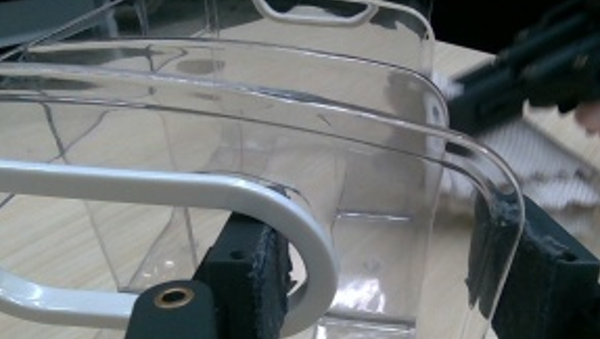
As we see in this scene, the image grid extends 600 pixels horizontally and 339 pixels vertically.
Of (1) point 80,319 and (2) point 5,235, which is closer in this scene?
(1) point 80,319

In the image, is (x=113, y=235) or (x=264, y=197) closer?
(x=264, y=197)

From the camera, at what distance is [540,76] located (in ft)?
0.643

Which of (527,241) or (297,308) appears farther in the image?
(297,308)

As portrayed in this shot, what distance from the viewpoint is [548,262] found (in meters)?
0.066

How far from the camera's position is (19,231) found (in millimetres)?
272

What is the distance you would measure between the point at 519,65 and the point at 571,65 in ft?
0.098

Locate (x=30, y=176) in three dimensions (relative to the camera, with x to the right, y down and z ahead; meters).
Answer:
(-0.049, 0.001, 0.087)

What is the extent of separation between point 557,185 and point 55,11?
2.023 meters

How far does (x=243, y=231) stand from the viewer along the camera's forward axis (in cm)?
8.2

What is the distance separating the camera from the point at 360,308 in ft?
0.709

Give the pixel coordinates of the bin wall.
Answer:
[212,95]

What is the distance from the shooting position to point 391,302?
0.219 m

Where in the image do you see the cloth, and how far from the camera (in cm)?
(557,162), 21.6 cm

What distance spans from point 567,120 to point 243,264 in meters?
0.400

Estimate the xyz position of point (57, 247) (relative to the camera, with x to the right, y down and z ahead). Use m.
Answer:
(-0.133, 0.043, 0.259)

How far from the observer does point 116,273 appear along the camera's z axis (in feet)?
0.795

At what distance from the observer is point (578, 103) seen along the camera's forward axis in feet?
0.662

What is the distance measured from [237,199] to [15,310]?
2.32 inches
